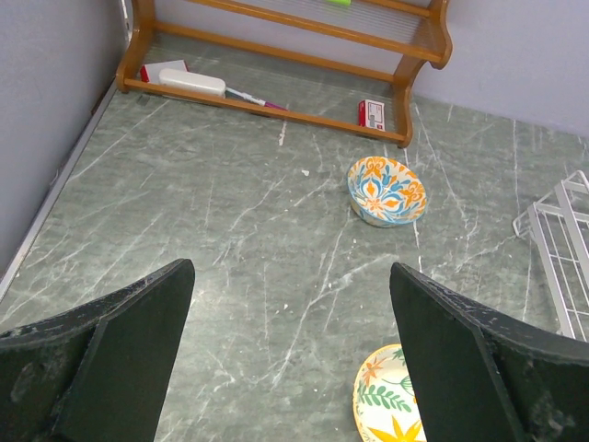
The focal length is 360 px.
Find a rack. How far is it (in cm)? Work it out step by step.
Location: (408, 29)
Opposite edges: (117, 73), (417, 73)
Apparent size = 417 - 117 = 300 px
Actual size ≈ 50.4 cm
Distance = focal length * actual size / apparent size = 360 * 50.4 / 300 = 60.5 cm
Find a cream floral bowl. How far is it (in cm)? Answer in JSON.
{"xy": [385, 404], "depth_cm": 40.2}
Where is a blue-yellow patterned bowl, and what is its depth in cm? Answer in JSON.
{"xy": [387, 193], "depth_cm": 56.5}
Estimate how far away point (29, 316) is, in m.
0.38
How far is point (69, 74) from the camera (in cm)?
49.3
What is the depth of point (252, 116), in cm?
61.1
